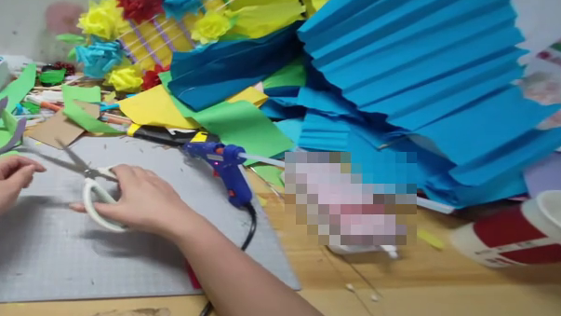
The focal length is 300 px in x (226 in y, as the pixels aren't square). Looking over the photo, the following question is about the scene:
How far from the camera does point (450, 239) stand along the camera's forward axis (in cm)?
52.9

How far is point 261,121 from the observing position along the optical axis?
19.16 inches

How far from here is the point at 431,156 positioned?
22.08 inches

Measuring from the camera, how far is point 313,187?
18.18 inches

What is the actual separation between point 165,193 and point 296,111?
341 mm

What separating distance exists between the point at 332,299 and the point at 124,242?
23.4cm

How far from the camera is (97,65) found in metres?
0.449

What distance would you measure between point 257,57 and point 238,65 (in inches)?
1.27

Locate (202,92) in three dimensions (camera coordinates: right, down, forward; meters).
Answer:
(-0.117, -0.148, 0.512)

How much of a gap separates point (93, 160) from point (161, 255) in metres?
0.197

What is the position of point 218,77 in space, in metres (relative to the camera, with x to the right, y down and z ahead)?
(-0.091, -0.180, 0.520)

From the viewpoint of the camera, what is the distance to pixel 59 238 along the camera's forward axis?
272 mm

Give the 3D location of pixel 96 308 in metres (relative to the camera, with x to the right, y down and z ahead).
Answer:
(-0.162, 0.201, 0.250)

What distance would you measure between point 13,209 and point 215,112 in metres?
0.343

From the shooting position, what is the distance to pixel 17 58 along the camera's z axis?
1.397 ft

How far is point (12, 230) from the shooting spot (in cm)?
24.9

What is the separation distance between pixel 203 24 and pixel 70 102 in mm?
269

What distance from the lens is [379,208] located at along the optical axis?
0.439m
